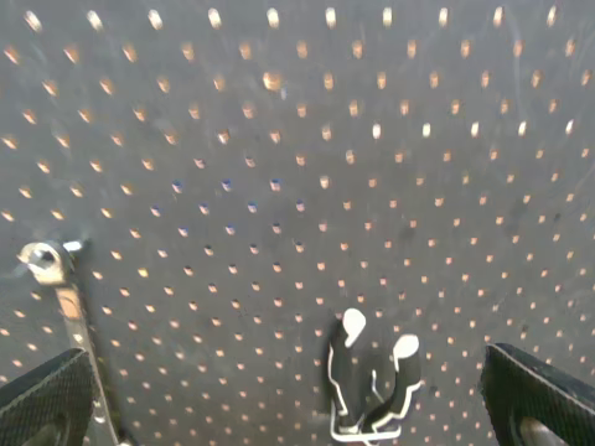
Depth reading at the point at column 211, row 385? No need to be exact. about 271mm
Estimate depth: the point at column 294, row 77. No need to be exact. about 187mm
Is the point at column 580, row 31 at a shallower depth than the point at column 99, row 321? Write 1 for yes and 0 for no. 1
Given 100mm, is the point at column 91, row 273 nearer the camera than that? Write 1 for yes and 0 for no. 0
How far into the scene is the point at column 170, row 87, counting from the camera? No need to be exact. about 183mm
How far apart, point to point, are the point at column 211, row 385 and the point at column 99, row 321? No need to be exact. about 87mm
